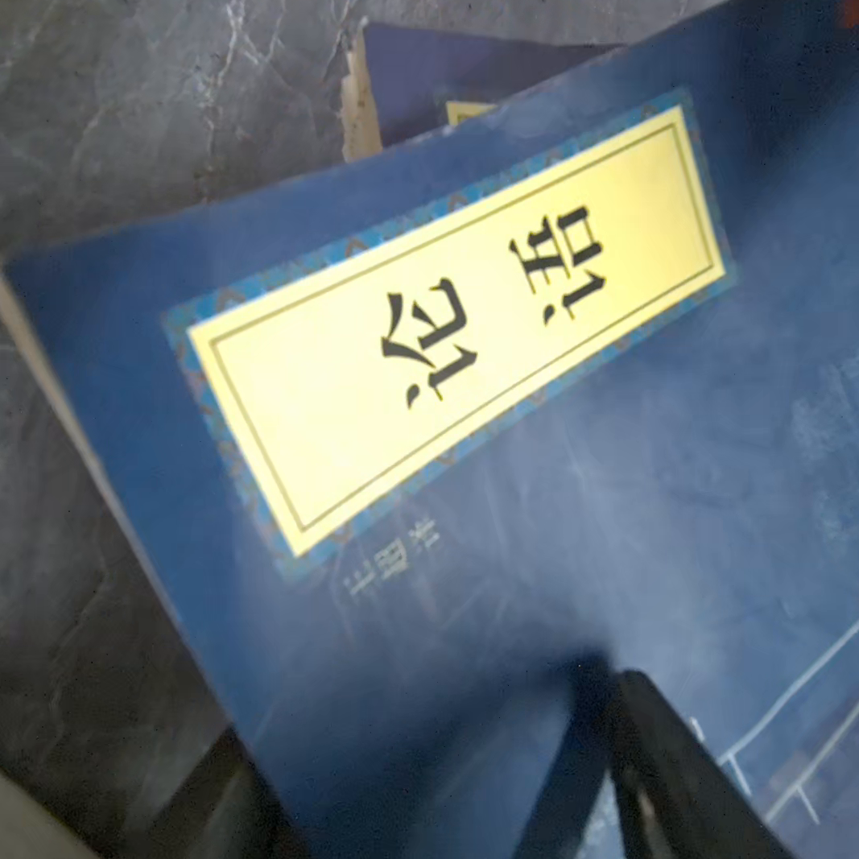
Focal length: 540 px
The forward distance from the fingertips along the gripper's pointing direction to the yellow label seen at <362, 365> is 0.009 m.
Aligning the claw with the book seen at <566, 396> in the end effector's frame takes 0.021 m right and 0.047 m up.
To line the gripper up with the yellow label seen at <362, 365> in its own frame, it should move 0.011 m left and 0.058 m up.
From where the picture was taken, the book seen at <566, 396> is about 0.092 m away.
